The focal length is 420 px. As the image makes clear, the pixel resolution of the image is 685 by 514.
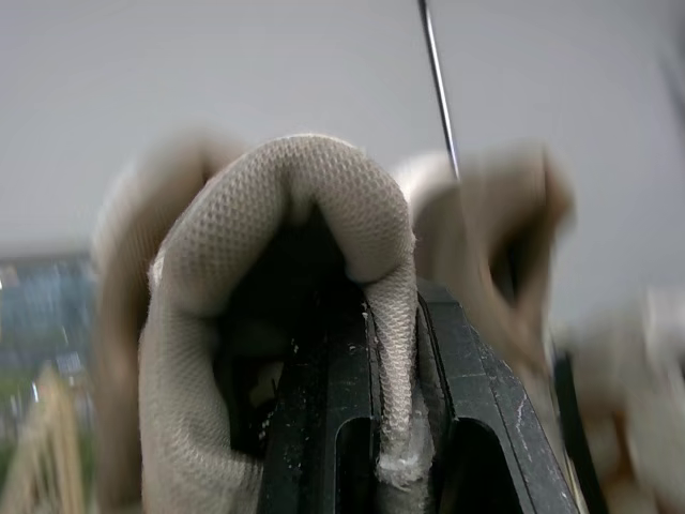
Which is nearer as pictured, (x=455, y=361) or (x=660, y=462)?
(x=455, y=361)

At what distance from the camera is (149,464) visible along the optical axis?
67mm

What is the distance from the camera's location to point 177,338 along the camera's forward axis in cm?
6.6

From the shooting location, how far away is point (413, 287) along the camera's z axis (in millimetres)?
72

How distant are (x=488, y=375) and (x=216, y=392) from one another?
0.143ft

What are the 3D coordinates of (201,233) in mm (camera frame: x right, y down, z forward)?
(-21, -3, 61)

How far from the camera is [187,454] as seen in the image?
0.208 ft

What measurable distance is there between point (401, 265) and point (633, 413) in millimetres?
127

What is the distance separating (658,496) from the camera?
0.13m

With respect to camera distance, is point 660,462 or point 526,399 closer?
point 526,399

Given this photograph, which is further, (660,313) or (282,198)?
(660,313)

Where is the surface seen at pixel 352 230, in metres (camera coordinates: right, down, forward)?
(0.001, -0.004, 0.065)

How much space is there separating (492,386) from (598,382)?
123mm

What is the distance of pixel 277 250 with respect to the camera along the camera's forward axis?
74 millimetres

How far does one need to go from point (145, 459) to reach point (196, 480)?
0.49 inches

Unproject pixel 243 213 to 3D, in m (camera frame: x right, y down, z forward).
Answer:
(-0.015, -0.006, 0.061)

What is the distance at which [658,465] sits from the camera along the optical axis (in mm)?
133

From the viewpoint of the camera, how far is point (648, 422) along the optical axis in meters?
0.14

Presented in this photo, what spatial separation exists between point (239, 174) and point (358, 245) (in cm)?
2.1

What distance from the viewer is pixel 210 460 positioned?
63mm

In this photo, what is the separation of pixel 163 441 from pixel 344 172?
50mm
